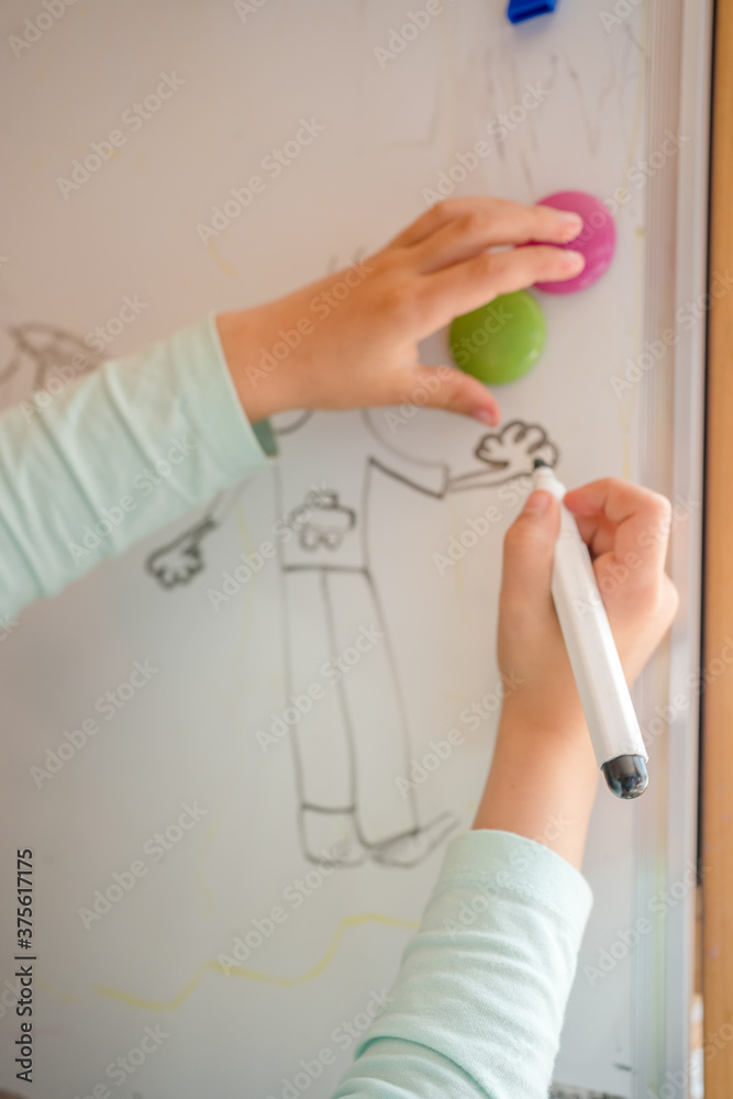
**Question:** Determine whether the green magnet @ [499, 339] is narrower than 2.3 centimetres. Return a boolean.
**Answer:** false

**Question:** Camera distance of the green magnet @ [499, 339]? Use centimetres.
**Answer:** 40.0 centimetres.

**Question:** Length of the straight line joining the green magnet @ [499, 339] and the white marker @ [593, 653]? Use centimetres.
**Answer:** About 14.3 centimetres apart.

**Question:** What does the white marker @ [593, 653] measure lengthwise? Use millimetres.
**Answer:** Maybe 116 millimetres.

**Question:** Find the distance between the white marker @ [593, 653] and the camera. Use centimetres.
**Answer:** About 32.8 centimetres.

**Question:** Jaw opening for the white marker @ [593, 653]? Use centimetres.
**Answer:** My estimate is 1.6 centimetres.

